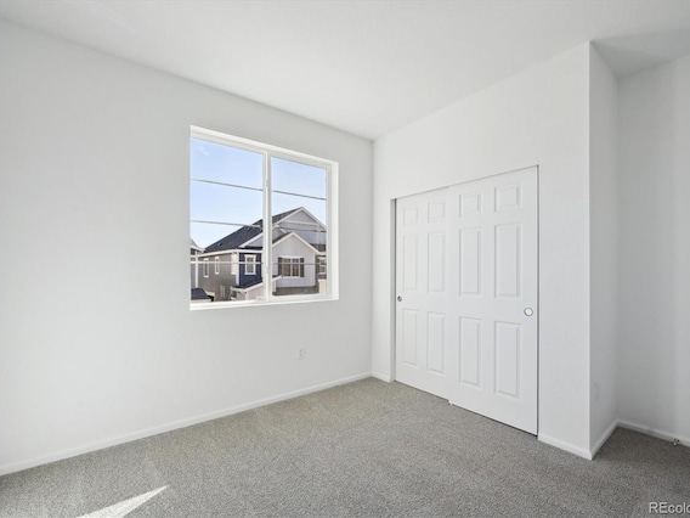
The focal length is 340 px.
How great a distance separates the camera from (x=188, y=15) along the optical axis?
2.02m

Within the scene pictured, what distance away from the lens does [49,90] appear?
7.19 feet

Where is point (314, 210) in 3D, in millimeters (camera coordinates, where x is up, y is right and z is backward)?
(515, -335, -3678)

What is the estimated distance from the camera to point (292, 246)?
351 cm

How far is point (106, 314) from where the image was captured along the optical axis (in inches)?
93.1

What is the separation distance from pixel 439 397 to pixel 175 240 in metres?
2.77

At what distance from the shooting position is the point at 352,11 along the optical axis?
201 cm

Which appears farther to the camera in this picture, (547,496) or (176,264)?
(176,264)

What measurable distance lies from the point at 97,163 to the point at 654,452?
430 cm

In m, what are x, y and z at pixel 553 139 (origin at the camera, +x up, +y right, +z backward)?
(0.86, 1.50, -2.50)

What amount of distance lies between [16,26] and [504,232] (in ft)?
11.9

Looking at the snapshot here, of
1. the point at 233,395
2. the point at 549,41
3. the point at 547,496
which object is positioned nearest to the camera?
the point at 547,496

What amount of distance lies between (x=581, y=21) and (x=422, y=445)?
9.62 feet

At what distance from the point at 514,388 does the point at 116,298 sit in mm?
3075

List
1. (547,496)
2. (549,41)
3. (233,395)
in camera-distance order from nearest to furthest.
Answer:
(547,496)
(549,41)
(233,395)

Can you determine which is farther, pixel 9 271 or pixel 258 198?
pixel 258 198

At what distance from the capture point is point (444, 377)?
331 cm

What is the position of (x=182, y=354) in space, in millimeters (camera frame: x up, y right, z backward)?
(-754, -1284, -2692)

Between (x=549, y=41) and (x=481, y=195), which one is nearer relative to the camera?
(x=549, y=41)

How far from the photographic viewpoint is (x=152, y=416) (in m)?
2.56

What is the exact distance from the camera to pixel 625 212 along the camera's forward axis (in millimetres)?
2788

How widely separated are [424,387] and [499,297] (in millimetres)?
1267

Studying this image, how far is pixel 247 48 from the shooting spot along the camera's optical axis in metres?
2.33
